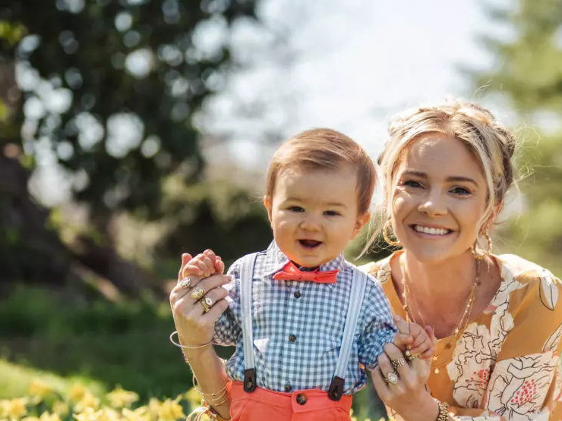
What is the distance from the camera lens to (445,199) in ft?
9.22

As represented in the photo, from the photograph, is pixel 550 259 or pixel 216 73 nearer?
pixel 216 73

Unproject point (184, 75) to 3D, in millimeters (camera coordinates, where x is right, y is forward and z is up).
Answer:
(-852, 10158, 1201)

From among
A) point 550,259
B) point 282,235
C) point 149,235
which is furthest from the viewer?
point 550,259

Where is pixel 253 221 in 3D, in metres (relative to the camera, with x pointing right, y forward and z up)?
(-0.36, 15.03, -0.15)

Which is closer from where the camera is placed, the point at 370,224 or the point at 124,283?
the point at 370,224

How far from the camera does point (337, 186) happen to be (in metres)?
2.55

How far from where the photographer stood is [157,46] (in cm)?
998

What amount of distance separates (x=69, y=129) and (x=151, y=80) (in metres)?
0.85

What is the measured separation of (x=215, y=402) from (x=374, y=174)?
66cm

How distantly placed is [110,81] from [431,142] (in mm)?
7047

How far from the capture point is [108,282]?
919 centimetres

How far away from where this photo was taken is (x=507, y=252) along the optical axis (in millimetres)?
3343

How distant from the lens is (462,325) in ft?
9.67

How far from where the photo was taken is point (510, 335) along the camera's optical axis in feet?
9.49

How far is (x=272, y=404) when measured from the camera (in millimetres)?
2574

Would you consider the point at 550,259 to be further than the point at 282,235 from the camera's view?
Yes

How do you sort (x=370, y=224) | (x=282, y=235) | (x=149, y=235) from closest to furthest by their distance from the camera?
1. (x=282, y=235)
2. (x=370, y=224)
3. (x=149, y=235)

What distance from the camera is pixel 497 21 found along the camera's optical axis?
2352 centimetres

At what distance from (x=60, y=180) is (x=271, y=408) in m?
8.36

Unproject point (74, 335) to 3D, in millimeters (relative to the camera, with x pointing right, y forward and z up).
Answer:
(-1267, 6945, -770)

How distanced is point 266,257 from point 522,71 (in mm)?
19826

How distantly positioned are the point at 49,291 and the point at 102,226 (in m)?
6.21
